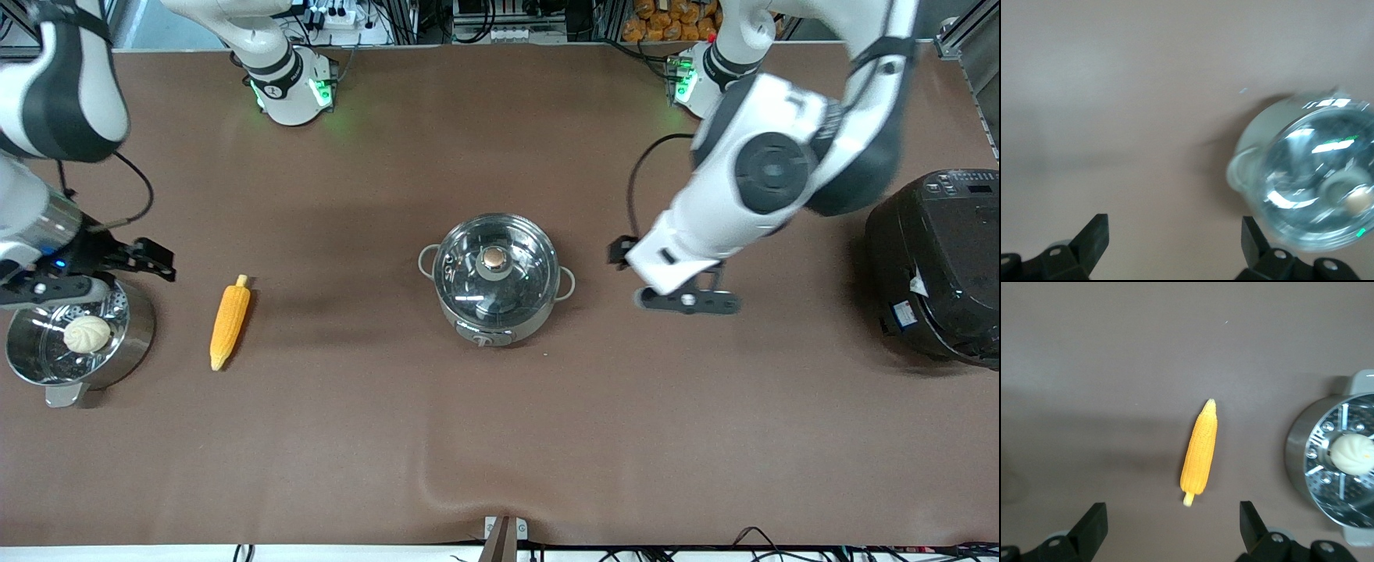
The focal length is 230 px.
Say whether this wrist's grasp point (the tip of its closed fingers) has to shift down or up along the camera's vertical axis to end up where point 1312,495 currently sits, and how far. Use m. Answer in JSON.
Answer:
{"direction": "down", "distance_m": 0.058}

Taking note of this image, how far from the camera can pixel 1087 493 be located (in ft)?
1.446

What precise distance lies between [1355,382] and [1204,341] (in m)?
0.264

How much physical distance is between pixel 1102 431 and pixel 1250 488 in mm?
309

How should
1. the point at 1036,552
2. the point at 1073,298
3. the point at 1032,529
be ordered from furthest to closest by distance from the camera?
the point at 1032,529
the point at 1073,298
the point at 1036,552

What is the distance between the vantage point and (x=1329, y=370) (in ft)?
1.394

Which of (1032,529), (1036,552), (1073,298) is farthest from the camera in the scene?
(1032,529)

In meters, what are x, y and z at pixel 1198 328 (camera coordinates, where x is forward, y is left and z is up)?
(0.418, -0.017, 0.176)

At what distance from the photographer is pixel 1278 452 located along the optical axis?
0.438 m

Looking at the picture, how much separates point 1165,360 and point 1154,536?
1.135 ft

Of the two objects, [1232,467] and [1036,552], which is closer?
[1036,552]

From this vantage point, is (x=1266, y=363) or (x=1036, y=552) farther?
(x=1266, y=363)

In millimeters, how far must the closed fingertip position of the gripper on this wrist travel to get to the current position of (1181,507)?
301

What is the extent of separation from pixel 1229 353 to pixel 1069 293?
31.8 centimetres

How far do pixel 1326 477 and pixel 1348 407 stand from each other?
142mm

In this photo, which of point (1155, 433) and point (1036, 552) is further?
point (1155, 433)

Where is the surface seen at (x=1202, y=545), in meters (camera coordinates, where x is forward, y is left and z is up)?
(0.452, -0.027, -0.248)

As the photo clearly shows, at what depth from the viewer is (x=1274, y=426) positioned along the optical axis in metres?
0.434

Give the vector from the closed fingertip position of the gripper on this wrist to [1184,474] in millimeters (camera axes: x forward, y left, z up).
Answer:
(245, -3, -33)

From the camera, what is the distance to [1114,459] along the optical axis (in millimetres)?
436

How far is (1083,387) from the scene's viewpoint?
1.395 feet

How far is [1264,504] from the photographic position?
1.467 ft

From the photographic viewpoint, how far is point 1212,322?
1.368ft

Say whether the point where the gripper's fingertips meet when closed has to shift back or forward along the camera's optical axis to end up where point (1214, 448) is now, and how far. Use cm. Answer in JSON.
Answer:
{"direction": "forward", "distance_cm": 27.4}

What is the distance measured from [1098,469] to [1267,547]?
1.317 ft

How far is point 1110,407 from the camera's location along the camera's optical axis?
1.405 feet

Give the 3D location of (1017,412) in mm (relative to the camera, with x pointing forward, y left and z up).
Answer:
(429, 330, 19)
